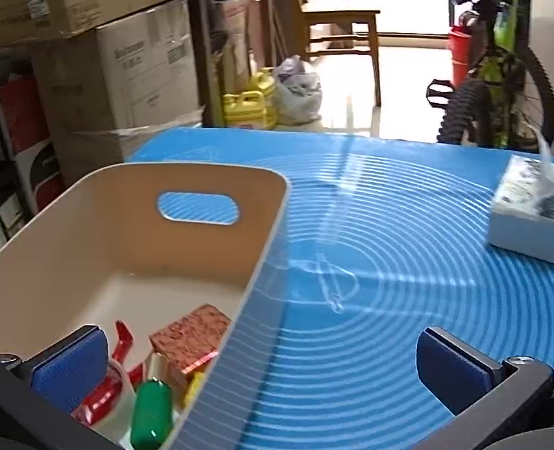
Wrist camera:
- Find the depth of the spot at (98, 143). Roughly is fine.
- 110 cm.
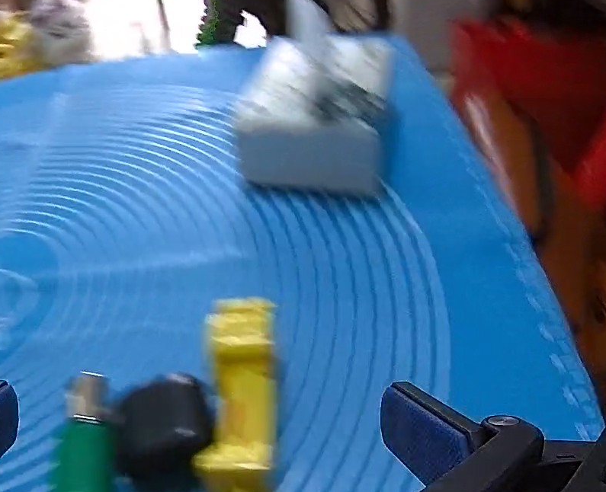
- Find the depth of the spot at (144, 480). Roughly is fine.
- 21 cm.
